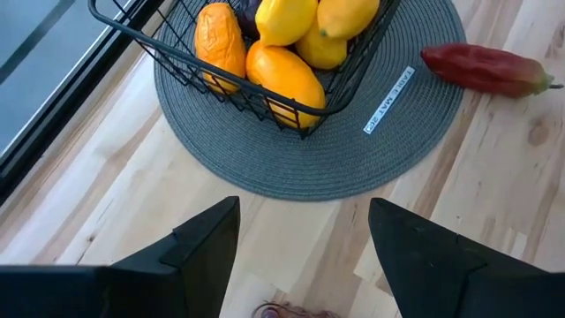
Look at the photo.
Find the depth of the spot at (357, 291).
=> The depth is 267 millimetres.
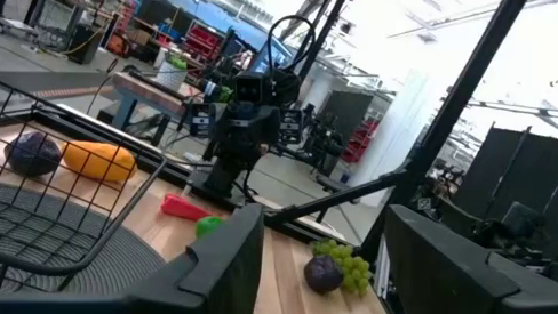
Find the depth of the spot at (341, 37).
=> The depth is 4675 millimetres.
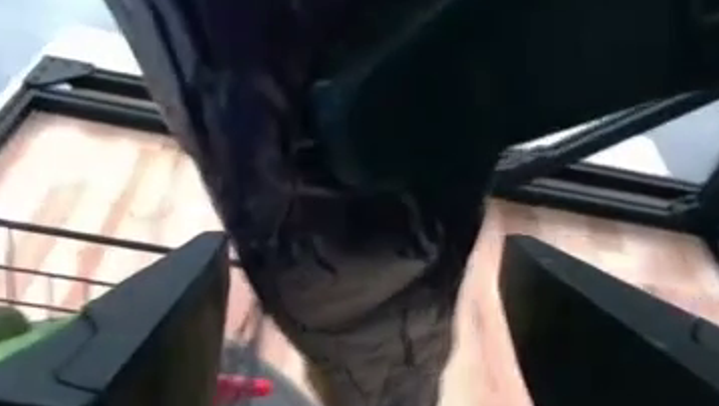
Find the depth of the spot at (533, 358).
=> The depth is 98 millimetres.
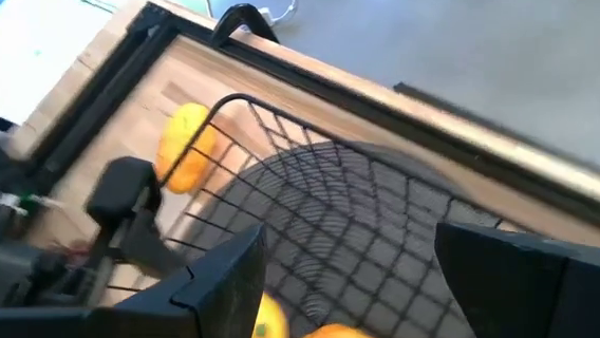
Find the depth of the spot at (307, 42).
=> The depth is 1624 millimetres.
